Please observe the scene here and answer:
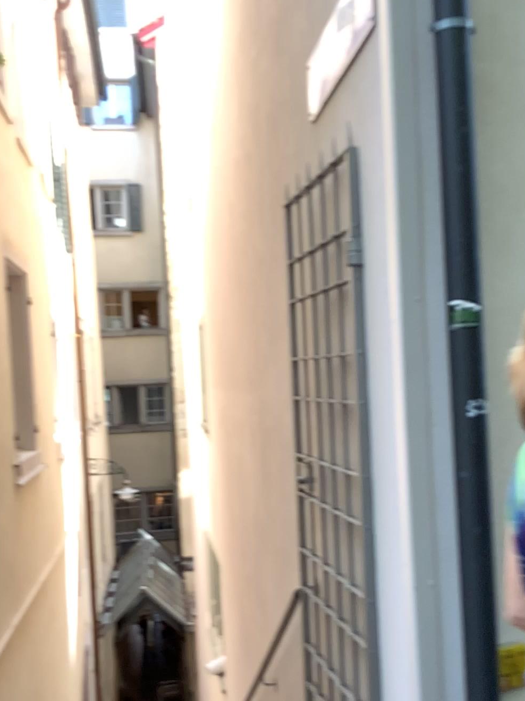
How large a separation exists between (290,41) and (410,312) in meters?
1.77

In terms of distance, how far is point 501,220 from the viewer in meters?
2.24

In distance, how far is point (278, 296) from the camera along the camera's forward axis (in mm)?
4046

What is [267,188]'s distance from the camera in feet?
13.6

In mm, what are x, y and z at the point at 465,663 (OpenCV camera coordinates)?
(511, 784, 2053)

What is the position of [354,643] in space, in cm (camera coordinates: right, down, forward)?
(30, 94, 265)

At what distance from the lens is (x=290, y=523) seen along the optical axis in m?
4.24

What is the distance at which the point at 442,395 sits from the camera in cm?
206

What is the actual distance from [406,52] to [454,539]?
1214mm

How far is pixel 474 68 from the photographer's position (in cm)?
223

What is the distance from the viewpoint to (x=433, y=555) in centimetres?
209

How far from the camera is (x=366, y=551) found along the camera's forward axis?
248cm

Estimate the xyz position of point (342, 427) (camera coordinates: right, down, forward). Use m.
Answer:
(0.26, 0.25, 2.69)

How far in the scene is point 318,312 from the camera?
2.99 metres
